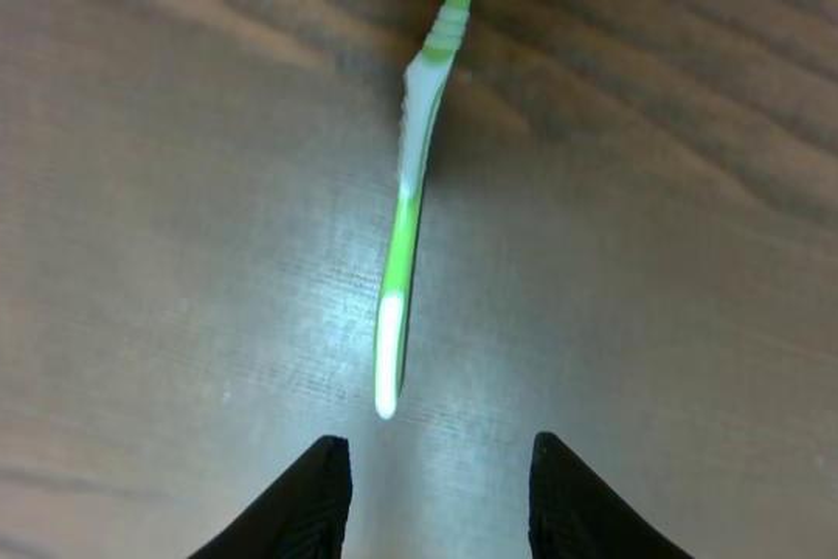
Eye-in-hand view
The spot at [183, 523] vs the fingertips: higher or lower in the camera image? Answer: lower
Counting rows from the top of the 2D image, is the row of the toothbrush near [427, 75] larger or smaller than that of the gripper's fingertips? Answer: smaller
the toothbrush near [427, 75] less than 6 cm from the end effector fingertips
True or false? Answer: false
